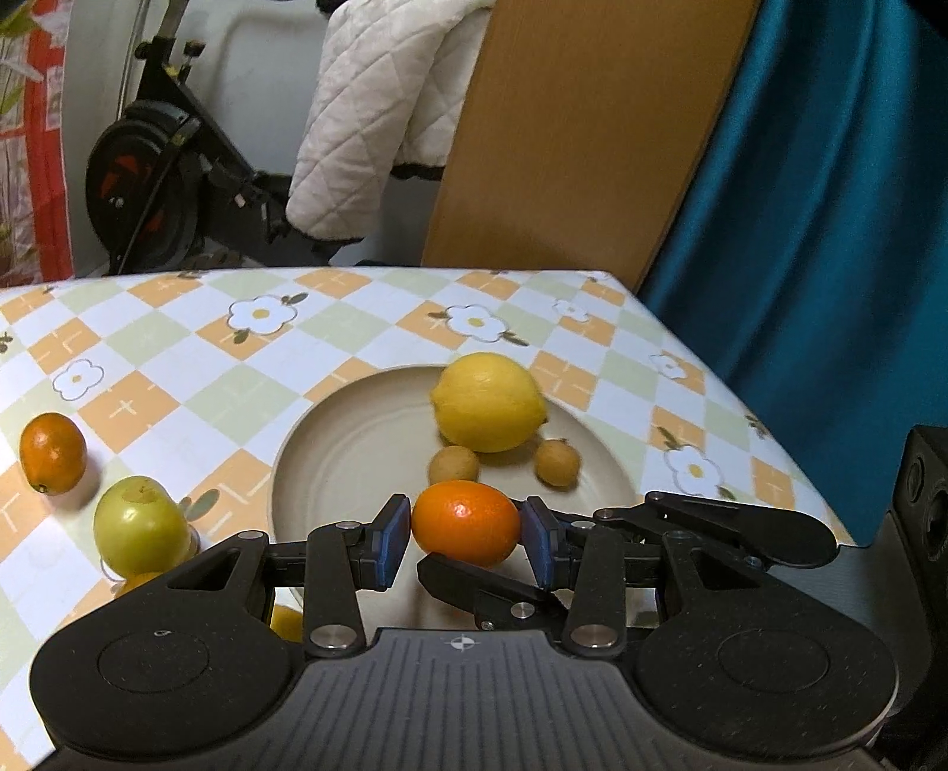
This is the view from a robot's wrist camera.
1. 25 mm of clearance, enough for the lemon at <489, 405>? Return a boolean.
false
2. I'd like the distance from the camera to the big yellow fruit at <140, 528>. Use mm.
137
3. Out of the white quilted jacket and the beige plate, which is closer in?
beige plate
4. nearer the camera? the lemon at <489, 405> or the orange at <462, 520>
orange
